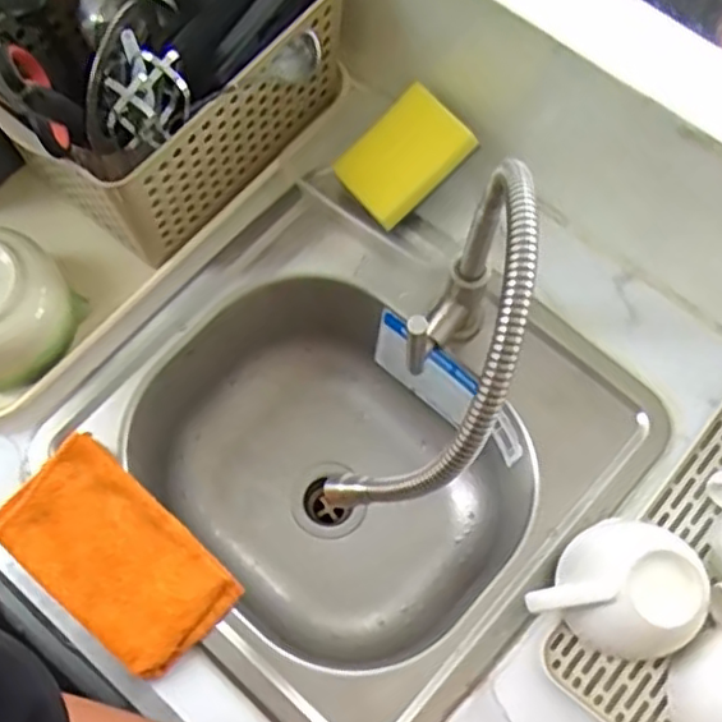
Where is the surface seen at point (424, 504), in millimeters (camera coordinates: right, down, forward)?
(57, 129, 716)

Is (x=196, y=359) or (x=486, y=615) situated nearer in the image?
(x=486, y=615)

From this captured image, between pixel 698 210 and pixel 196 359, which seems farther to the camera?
pixel 196 359

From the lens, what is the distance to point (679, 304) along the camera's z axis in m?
0.661

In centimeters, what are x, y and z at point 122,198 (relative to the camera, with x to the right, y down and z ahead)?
(-16.7, -11.3, 55.5)

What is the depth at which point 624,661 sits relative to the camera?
550 millimetres

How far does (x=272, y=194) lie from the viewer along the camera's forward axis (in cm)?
68.8

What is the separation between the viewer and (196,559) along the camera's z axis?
1.845 ft

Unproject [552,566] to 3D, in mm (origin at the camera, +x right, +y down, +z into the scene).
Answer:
(136, 147, 571)

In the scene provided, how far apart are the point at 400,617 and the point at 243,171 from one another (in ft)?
1.312

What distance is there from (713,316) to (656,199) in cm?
12.0

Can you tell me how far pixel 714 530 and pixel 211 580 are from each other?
0.361 metres

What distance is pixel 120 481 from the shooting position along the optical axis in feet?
1.896

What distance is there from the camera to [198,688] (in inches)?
21.62

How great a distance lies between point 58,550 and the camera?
563 mm

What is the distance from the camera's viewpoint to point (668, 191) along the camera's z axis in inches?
23.05

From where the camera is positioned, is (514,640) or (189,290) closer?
(514,640)

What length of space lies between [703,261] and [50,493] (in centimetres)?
51.7

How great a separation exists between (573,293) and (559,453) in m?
0.138

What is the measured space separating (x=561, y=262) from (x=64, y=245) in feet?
1.359

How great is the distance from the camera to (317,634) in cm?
67.7
